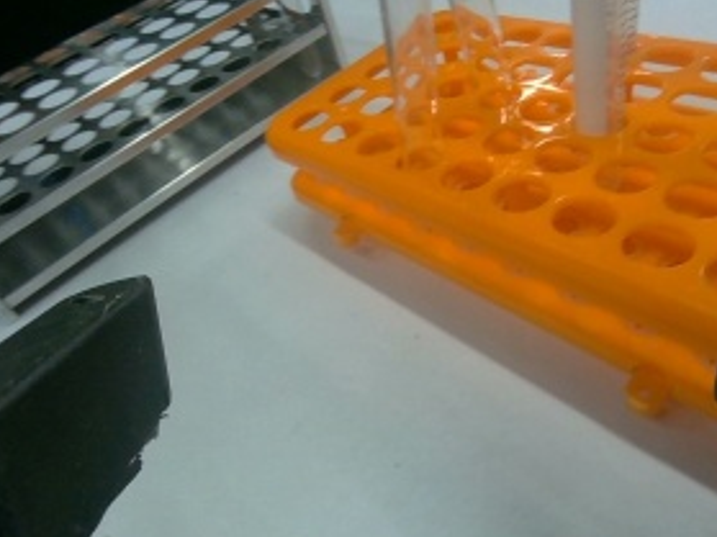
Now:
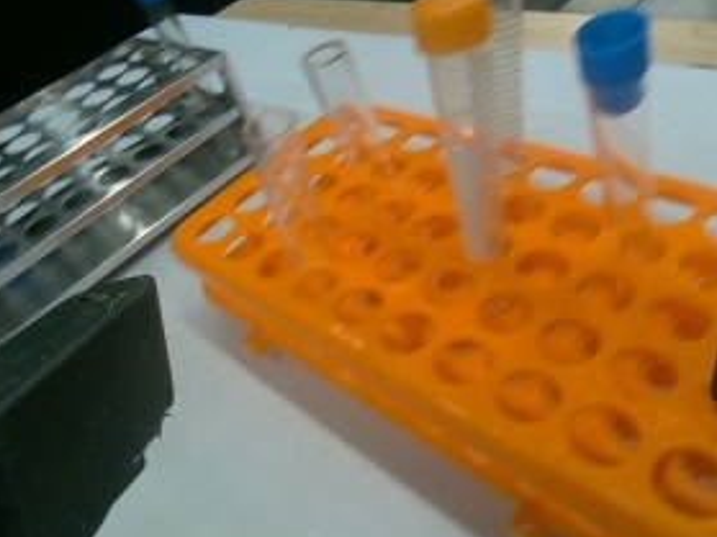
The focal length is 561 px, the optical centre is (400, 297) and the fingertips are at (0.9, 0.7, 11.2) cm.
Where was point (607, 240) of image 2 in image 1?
out of view
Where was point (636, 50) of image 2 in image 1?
out of view
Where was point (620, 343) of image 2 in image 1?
out of view
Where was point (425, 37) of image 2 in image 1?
out of view
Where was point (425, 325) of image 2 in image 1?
[539, 188]
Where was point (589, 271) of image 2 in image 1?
out of view
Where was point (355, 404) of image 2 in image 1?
[453, 286]
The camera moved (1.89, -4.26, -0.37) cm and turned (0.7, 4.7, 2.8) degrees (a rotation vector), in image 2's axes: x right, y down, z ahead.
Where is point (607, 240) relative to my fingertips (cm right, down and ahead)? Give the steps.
Match in image 1: out of view, so can't triangulate
Estimated depth ≈ 19.0 cm
Right of the camera = (x - centre x) * depth / focal length = (607 - 400) * 19.0 / 561 = 7.0 cm
Down from the camera = (y - centre y) * depth / focal length = (240 - 297) * 19.0 / 561 = -1.9 cm
From the fingertips = (right, down, depth) - fingertips = (7.0, -1.9, 19.0) - (0.9, 0.7, 11.2) = (6.1, -2.6, 7.8) cm
Is that point where the fingertips would close? no
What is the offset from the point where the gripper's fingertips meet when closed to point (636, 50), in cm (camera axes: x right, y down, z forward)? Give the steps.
Match in image 1: out of view, so can't triangulate
Estimated depth ≈ 12.7 cm
Right of the camera = (x - centre x) * depth / focal length = (636 - 400) * 12.7 / 561 = 5.3 cm
Down from the camera = (y - centre y) * depth / focal length = (50 - 297) * 12.7 / 561 = -5.6 cm
From the fingertips = (right, down, depth) - fingertips = (5.3, -5.6, 12.7) - (0.9, 0.7, 11.2) = (4.4, -6.3, 1.5) cm
Is that point where the fingertips would close? no
